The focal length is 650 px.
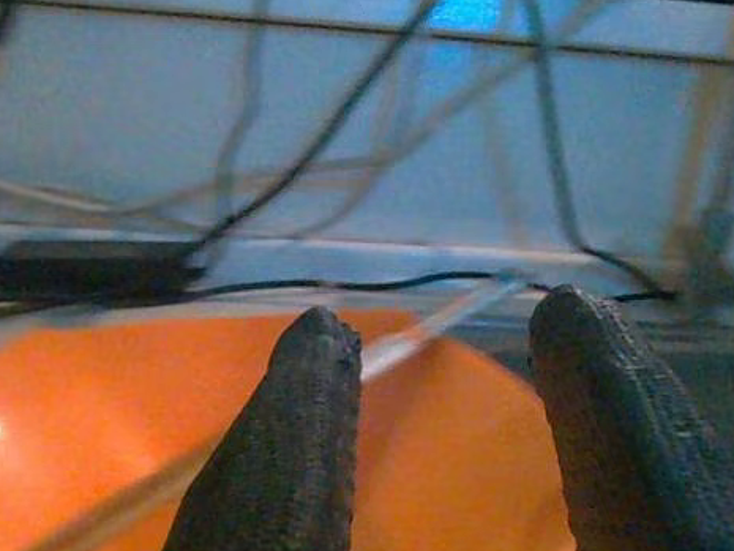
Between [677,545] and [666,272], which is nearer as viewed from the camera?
[677,545]

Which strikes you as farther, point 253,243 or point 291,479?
point 253,243

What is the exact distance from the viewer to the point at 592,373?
77 mm

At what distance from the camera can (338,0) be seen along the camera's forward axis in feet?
1.440

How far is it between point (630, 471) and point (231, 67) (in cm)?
44.5

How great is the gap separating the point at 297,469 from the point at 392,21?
423mm

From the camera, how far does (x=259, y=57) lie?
456mm

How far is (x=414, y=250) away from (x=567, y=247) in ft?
0.409

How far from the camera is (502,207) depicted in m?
0.506

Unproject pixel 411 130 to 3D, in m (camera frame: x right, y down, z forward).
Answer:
(0.033, -0.109, 0.482)

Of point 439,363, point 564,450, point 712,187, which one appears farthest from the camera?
point 712,187

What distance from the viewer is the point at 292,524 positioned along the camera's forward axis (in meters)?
0.060

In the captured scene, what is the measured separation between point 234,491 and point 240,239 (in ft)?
1.504

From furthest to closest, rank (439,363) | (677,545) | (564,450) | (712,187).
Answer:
(712,187)
(439,363)
(564,450)
(677,545)

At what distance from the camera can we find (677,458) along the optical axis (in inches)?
2.39

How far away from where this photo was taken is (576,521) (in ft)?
0.256

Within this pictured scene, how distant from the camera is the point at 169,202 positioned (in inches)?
19.16

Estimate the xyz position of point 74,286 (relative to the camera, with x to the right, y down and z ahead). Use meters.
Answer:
(-0.204, 0.008, 0.454)

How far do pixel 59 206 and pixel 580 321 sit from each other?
1.576ft

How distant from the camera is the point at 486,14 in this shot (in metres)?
0.447

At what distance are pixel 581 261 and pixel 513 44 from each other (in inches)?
6.98

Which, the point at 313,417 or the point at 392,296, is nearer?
the point at 313,417

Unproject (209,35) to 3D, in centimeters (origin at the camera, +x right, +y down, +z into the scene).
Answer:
(-10.9, -16.6, 45.2)
